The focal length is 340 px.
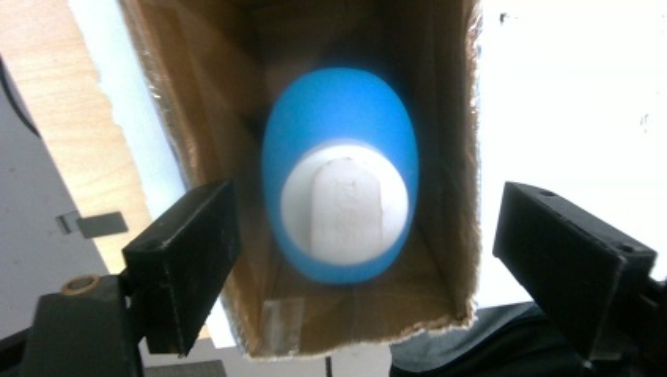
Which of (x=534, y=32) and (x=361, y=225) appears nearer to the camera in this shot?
(x=361, y=225)

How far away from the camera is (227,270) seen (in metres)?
0.09

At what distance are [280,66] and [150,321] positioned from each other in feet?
0.72

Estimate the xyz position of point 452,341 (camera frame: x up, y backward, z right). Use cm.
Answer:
(-19.9, -44.2, 15.4)

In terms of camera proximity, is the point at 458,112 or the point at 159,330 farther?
the point at 458,112

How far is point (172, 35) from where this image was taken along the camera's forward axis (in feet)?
0.37

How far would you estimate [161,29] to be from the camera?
106 millimetres

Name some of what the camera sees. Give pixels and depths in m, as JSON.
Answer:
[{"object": "white cap", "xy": [339, 178], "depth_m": 0.083}]

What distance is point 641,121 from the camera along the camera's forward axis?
27.0cm

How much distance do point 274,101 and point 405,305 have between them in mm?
181

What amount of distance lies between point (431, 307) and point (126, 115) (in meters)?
0.27

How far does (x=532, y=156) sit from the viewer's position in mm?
279

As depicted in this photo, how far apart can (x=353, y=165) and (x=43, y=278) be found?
146.2 centimetres

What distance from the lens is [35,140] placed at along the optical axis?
97.3 centimetres

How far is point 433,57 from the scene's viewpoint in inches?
5.12

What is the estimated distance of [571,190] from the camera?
0.949 ft

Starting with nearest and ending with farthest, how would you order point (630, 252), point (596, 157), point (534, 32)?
point (630, 252), point (534, 32), point (596, 157)

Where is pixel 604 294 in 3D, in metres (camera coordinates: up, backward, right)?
(-0.021, -0.066, 0.052)
